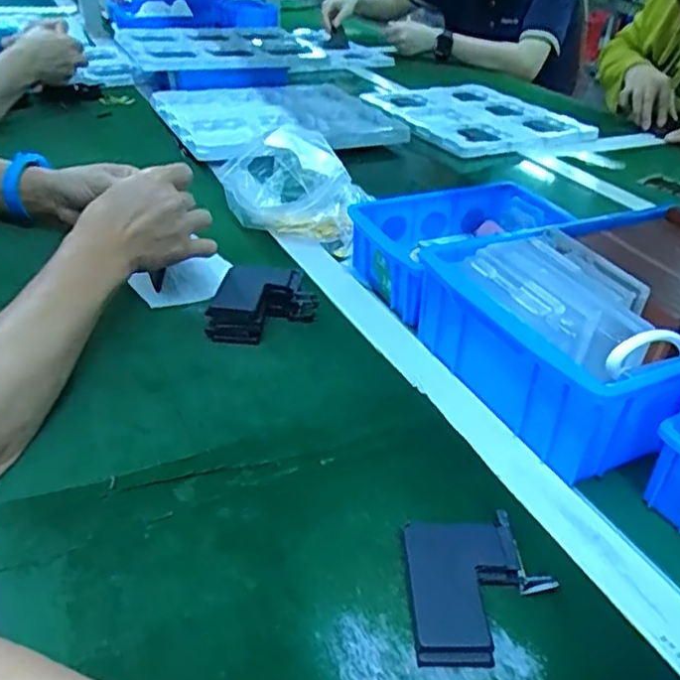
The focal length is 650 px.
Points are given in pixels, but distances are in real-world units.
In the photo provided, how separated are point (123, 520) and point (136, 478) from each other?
34 mm

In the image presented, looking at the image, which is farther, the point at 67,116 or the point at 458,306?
the point at 67,116

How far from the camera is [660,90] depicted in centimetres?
115.6

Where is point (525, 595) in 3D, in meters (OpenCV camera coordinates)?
(0.100, 0.138, 0.339)

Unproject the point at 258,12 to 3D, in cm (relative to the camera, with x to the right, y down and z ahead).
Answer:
(-22.0, -88.5, 181.1)

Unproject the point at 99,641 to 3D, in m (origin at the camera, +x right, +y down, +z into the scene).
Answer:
(-0.117, 0.147, 0.308)

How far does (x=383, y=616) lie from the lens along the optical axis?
326mm

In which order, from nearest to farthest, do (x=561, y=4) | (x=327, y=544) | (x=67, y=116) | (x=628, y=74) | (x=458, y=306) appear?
1. (x=327, y=544)
2. (x=458, y=306)
3. (x=67, y=116)
4. (x=628, y=74)
5. (x=561, y=4)

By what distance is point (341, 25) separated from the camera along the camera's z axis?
67.99 inches

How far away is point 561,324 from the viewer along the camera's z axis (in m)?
0.457

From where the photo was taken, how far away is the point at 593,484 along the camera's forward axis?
0.424m

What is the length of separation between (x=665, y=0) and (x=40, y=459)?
4.533ft

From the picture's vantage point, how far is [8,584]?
333mm

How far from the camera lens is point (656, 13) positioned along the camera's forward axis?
127.3 centimetres

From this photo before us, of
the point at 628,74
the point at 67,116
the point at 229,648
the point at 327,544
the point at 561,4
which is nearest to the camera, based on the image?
the point at 229,648

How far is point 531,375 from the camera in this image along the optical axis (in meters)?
0.416

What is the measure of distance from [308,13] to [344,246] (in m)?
1.896

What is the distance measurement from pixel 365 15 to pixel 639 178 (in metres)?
1.118

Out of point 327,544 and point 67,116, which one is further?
point 67,116

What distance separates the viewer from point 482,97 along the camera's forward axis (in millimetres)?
1252

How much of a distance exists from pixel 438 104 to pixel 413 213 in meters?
0.643

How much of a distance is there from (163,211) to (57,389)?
16.6cm

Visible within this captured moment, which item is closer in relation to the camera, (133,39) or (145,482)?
(145,482)
